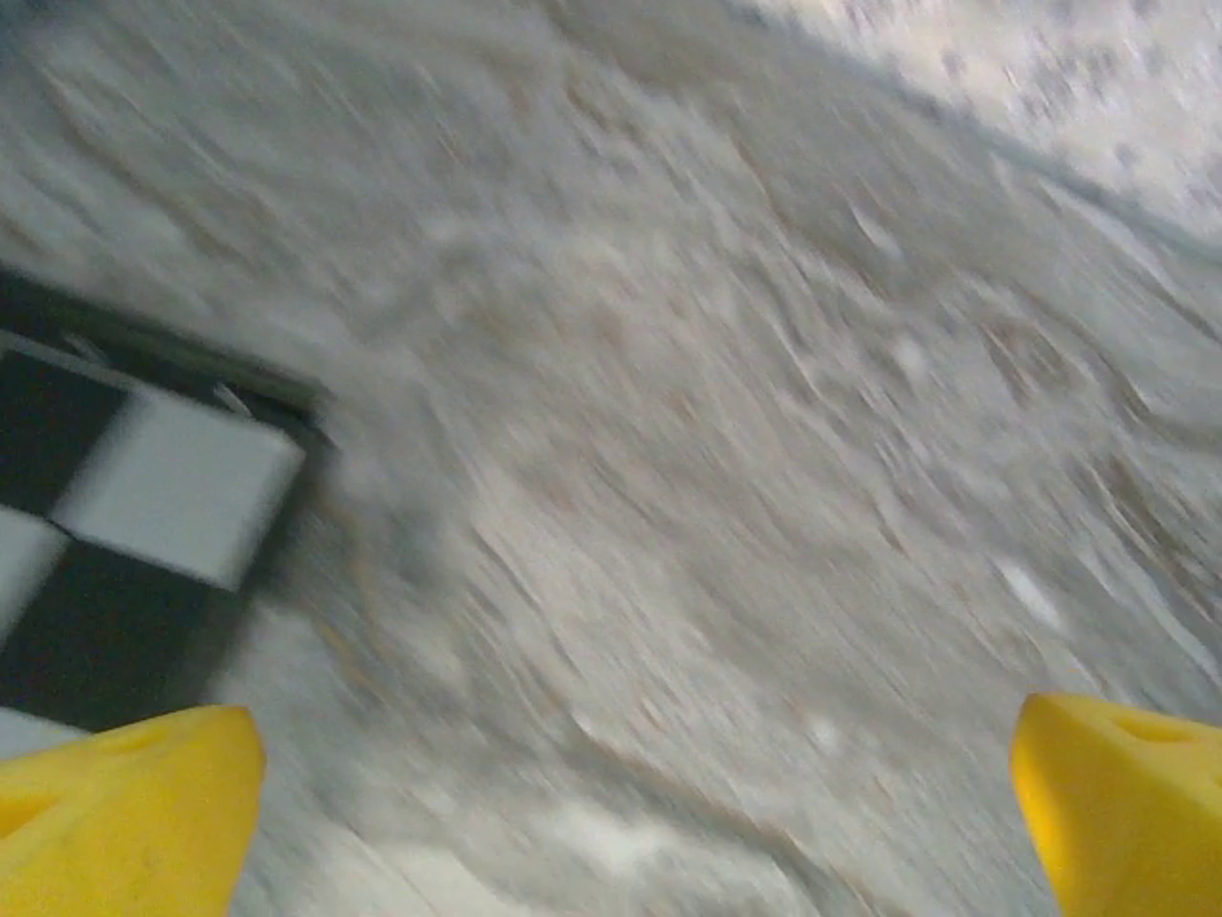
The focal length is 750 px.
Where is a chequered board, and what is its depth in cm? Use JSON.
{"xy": [146, 491], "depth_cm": 18.7}
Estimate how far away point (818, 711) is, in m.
0.257
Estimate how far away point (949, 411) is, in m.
0.329
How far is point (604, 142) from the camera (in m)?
0.336
